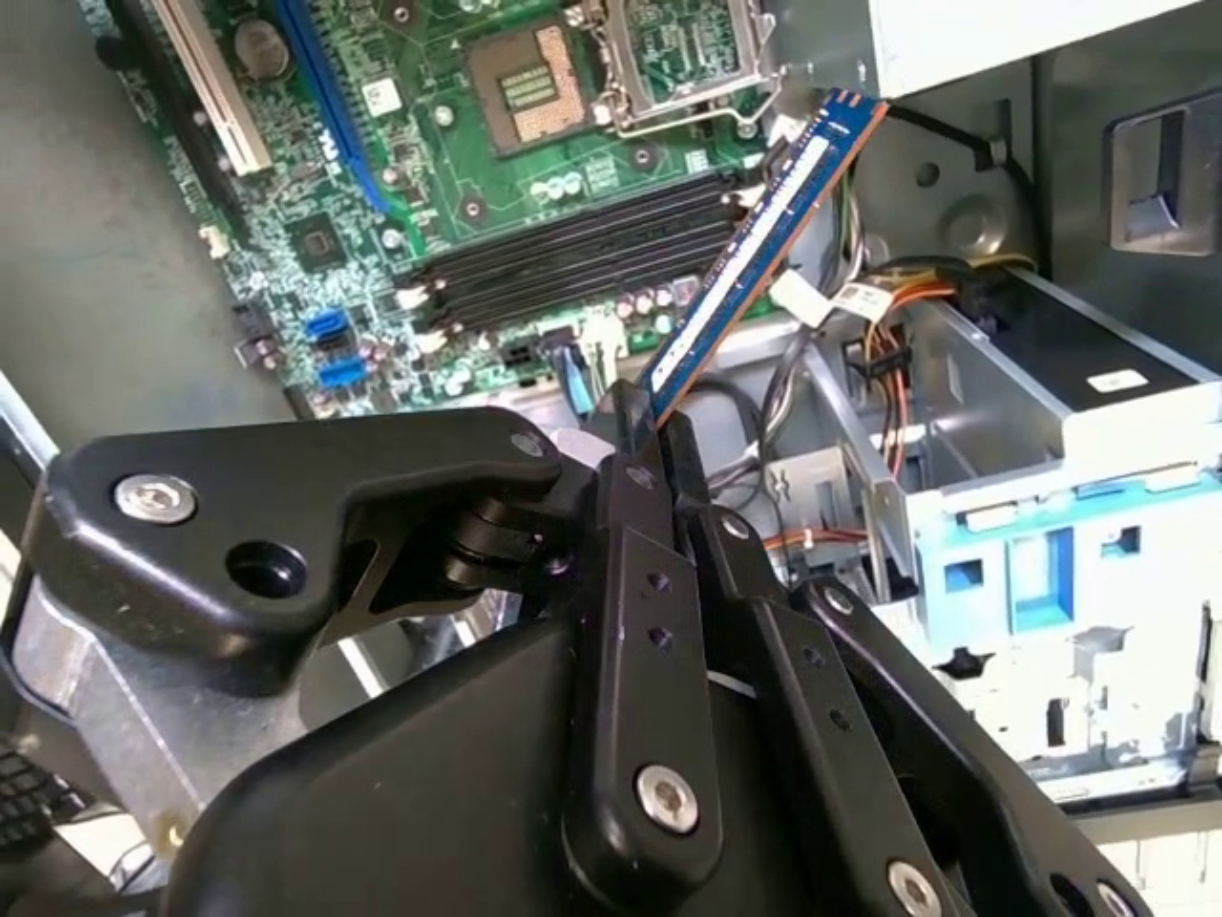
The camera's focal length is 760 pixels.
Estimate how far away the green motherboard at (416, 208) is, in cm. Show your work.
Real size ≈ 23.4 cm
Endpoints: (189, 208), (736, 208)
Apparent size = 736 - 189 = 547 px
Depth = focal length × real size / apparent size = 760 × 23.4 / 547 = 32.5 cm
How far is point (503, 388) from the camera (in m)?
0.369
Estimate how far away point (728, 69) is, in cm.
29.0
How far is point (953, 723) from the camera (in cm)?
9.7
